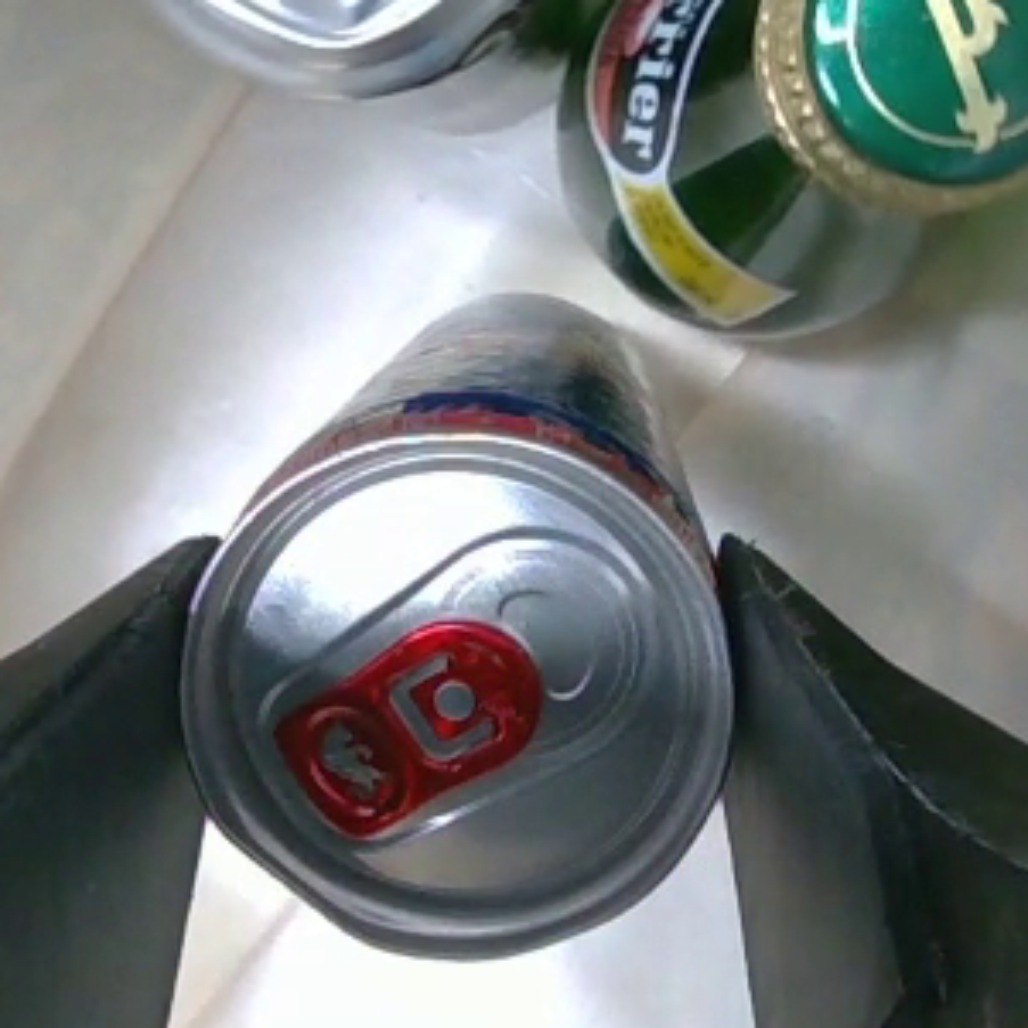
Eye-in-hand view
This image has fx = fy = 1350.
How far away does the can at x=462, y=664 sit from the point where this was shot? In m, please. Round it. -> about 0.12m
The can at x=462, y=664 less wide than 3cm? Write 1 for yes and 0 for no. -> 0
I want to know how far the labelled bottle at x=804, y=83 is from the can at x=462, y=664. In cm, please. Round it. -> about 6cm
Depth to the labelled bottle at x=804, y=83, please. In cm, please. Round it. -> about 11cm
